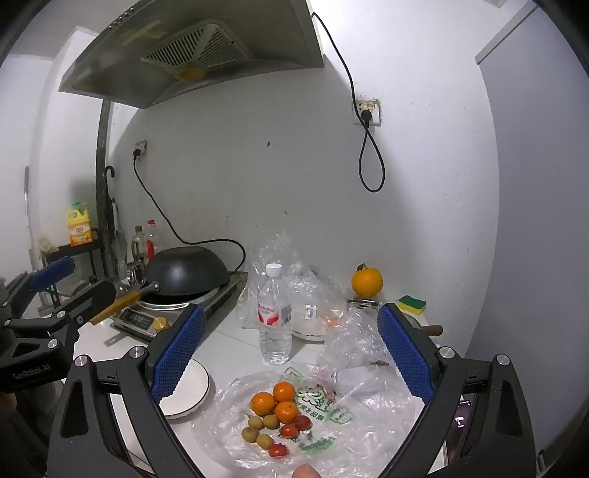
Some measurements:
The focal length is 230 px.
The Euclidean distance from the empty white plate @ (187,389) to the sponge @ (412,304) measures 67.3 cm.
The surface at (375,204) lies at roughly 68.0 cm from the camera.
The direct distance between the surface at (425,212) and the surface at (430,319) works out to 39.8 cm.
